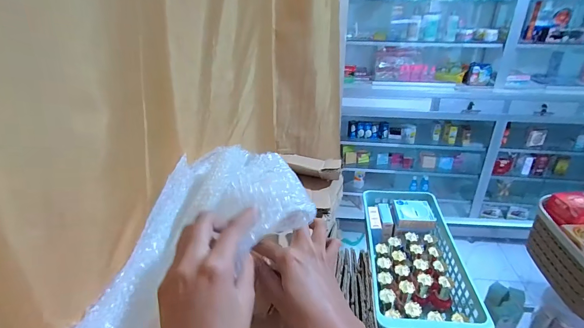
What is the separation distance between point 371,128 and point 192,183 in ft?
4.709

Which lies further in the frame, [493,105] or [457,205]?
[457,205]

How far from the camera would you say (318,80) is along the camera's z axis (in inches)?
33.17

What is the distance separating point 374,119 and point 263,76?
4.011 ft

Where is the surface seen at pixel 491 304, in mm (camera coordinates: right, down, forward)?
(438, 309, 639)

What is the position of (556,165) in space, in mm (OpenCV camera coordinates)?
(1533, 7, 1700)

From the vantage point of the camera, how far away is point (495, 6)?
5.874 ft

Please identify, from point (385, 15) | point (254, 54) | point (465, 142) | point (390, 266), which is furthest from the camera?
point (385, 15)

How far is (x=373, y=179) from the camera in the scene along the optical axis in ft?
6.493

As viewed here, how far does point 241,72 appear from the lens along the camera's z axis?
2.158ft

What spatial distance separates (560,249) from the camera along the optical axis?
0.449m

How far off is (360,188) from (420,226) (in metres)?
1.504

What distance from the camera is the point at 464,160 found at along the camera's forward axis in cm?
181.8

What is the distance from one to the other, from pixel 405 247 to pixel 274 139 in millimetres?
501

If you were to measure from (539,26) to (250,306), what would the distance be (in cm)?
225.1

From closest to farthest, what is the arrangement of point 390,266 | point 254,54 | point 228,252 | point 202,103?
point 228,252
point 390,266
point 202,103
point 254,54

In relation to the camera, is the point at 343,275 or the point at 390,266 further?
the point at 390,266

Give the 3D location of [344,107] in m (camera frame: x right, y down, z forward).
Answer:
(0.315, -0.336, 1.860)

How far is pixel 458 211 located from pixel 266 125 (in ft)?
5.620

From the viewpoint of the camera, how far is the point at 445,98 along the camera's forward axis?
5.404ft

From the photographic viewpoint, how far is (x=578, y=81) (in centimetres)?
182.7

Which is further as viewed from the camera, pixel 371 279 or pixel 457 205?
pixel 457 205

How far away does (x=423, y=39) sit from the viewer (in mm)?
1777
